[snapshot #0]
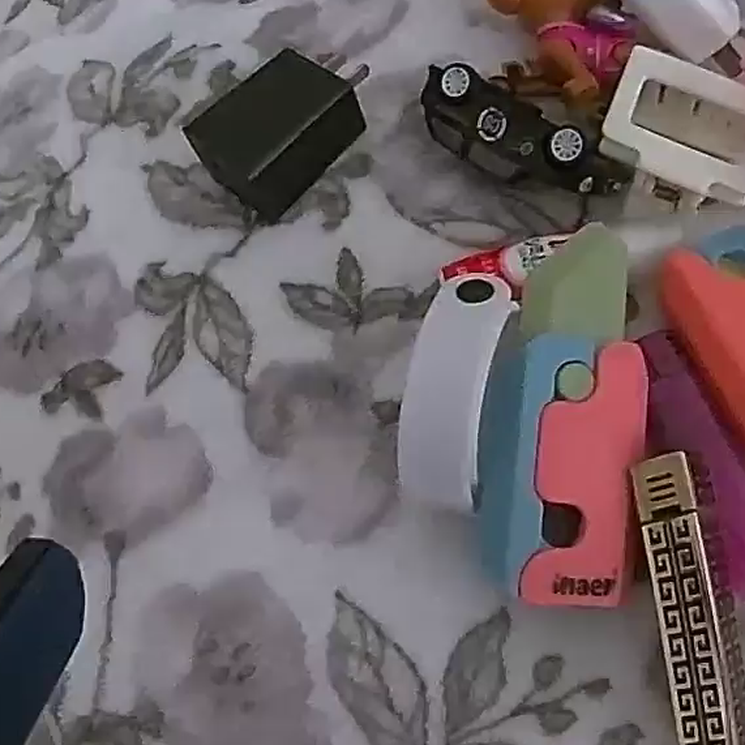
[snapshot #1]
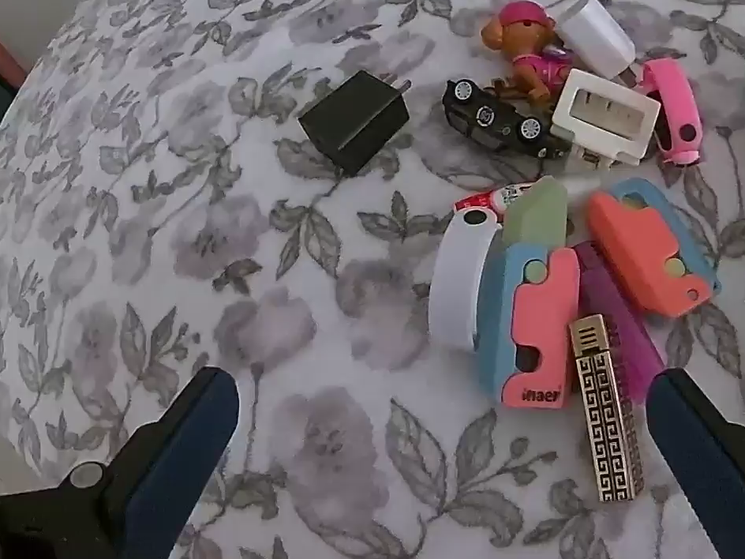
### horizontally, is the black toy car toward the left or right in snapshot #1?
right

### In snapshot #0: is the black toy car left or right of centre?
right

